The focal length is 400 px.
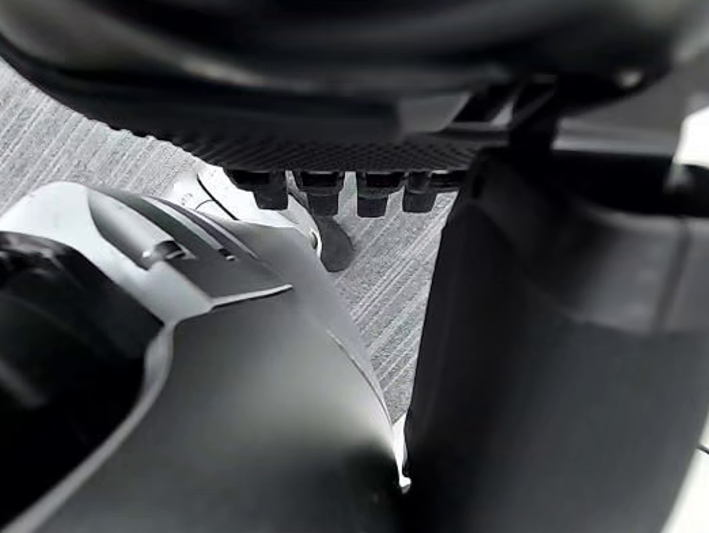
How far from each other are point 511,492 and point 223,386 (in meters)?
0.052

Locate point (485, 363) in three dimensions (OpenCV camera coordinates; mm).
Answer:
(17, 13, 55)

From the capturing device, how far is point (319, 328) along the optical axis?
0.124m

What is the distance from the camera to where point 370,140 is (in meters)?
0.067

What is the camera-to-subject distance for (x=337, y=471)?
0.069 metres

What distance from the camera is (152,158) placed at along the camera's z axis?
0.576 meters

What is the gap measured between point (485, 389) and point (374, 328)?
0.564 metres

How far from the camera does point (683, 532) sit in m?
0.238

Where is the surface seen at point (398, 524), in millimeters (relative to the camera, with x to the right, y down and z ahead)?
(8, 46, 72)

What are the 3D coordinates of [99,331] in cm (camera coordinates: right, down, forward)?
(-4.7, 1.2, 7.3)

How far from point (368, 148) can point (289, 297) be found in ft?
0.217

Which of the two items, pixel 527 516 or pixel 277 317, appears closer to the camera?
pixel 527 516

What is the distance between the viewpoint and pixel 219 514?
5.1 centimetres

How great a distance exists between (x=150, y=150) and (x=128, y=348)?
589 mm

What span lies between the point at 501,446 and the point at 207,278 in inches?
3.24

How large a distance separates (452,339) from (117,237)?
0.090 metres

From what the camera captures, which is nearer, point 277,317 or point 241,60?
point 241,60

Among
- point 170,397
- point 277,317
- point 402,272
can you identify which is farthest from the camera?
point 402,272

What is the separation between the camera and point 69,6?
1.81 inches

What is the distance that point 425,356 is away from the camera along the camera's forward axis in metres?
0.073

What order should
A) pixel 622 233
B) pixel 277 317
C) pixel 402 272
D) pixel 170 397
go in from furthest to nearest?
pixel 402 272
pixel 277 317
pixel 170 397
pixel 622 233

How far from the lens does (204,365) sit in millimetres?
78

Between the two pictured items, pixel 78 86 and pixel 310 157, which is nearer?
pixel 78 86
